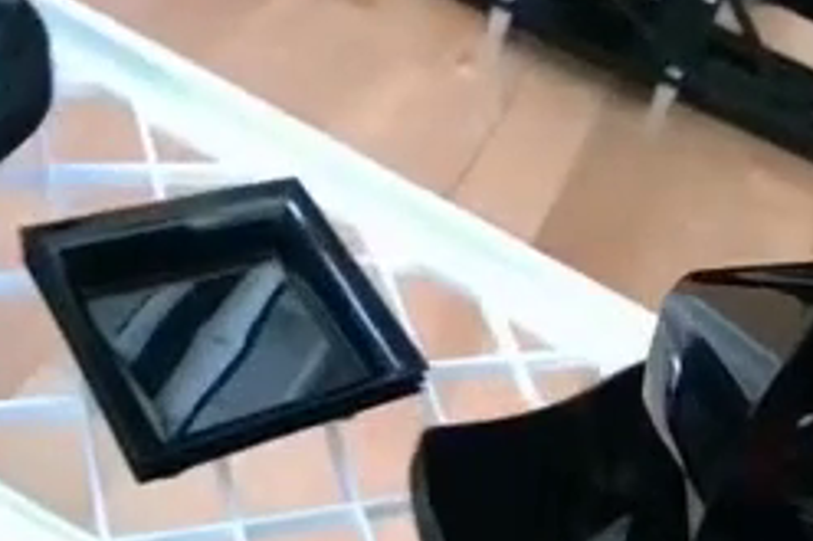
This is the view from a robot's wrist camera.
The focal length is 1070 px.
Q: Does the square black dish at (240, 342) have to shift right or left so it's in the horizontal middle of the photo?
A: right
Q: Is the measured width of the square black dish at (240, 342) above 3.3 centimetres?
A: Yes.
